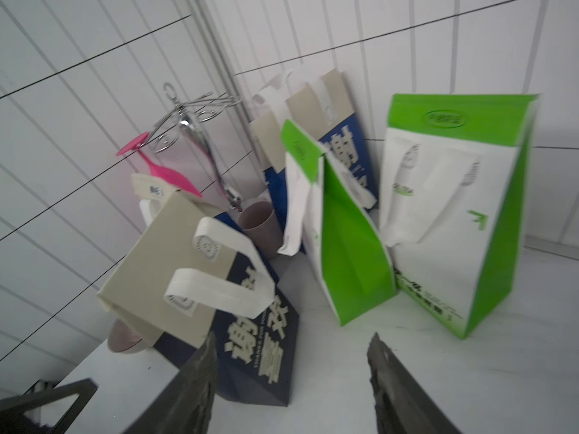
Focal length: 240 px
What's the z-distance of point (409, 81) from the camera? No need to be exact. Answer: 365 millimeters.
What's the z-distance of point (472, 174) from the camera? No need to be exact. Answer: 199 millimeters.
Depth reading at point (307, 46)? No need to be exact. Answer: 448 millimeters.
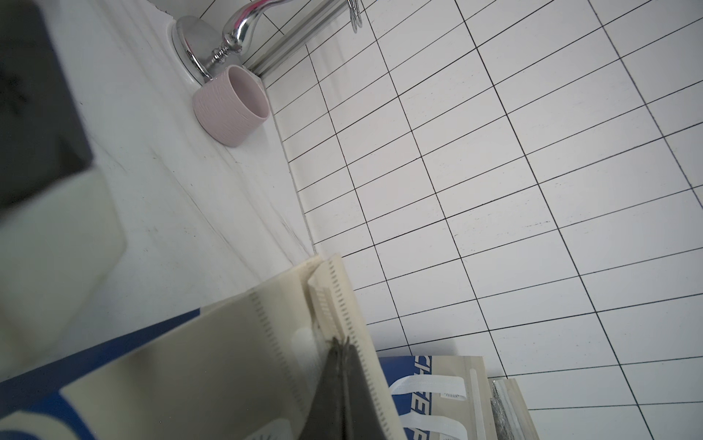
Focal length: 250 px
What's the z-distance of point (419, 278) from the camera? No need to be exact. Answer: 517 millimeters.
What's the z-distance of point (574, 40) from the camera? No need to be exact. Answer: 413 millimeters.
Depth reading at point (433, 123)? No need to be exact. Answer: 505 millimeters.
